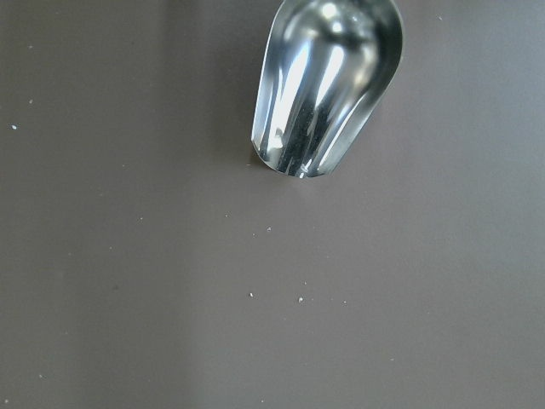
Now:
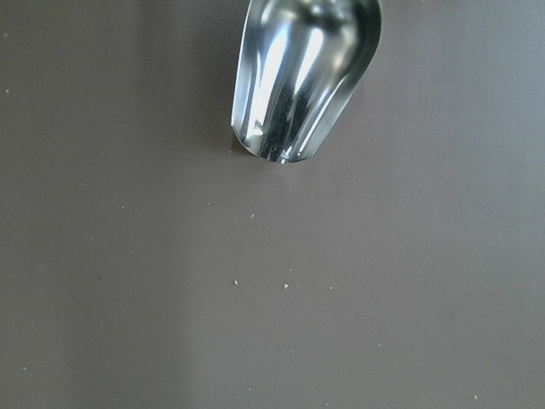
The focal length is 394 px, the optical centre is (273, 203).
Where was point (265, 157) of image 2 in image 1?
[283, 171]
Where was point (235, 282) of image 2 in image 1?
[250, 295]
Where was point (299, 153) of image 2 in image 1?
[318, 168]
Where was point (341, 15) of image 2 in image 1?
[362, 34]
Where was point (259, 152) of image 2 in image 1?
[277, 166]
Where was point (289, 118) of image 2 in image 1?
[309, 133]
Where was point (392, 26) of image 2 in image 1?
[412, 44]
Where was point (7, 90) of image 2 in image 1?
[30, 101]
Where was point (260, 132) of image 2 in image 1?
[280, 144]
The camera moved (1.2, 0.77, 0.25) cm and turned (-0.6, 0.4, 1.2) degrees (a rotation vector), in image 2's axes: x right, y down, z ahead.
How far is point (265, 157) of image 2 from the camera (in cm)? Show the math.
Same point in image 1: (283, 171)
Lens distortion: small
With the camera's turn undone = (283, 171) rotated by (0.6, -0.4, -1.2) degrees = (280, 167)
Shift in x = 280 - 265 = 15 px
Pixels from centre = 280 - 273 = 7 px
Depth = (focal length * move right - pixels from centre * move ahead) / shift = (394 * 1.2 - 7 * 0.25) / 15 = (472.8 - 1.75) / 15 = 471.05 / 15 = 31.4 cm
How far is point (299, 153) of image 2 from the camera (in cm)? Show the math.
Same point in image 1: (318, 168)
Lens distortion: small
With the camera's turn undone = (318, 168) rotated by (0.6, -0.4, -1.2) degrees = (314, 163)
Shift in x = 314 - 299 = 15 px
Pixels from centre = 314 - 273 = 41 px
Depth = (focal length * move right - pixels from centre * move ahead) / shift = (394 * 1.2 - 41 * 0.25) / 15 = (472.8 - 10.25) / 15 = 462.55 / 15 = 30.8 cm
